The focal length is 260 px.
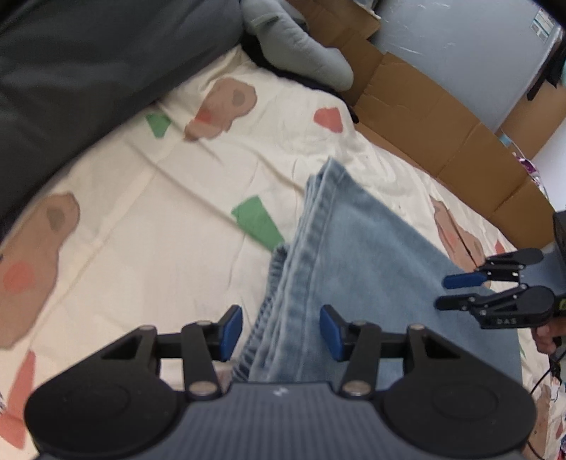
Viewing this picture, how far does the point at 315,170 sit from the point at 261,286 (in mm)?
196

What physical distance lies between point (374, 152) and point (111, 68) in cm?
46.9

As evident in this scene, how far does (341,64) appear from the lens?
435mm

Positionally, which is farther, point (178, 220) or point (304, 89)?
point (304, 89)

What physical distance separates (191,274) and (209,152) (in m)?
0.16

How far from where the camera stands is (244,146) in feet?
1.08

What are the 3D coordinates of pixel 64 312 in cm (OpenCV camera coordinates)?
(-18.7, 5.6, 15.9)

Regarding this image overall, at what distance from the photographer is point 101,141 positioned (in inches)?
10.26

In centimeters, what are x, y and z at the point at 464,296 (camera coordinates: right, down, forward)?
(19.4, 5.3, 22.8)

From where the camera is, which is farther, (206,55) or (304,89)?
(304,89)

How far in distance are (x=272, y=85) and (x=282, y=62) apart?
71mm

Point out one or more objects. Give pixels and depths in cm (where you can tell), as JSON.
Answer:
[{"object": "dark grey duvet", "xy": [88, 71]}, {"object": "cream bedsheet", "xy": [159, 219], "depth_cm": 23.8}, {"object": "pale blue wall", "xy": [460, 39]}, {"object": "grey-green plush pillow", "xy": [301, 46], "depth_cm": 35.9}]

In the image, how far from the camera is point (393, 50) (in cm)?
48.3

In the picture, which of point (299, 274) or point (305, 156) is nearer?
point (299, 274)

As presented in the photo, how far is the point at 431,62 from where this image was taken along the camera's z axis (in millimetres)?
459

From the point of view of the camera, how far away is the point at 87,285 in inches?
7.12

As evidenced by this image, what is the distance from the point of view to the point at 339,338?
0.337 feet

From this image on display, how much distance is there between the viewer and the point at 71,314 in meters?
0.16
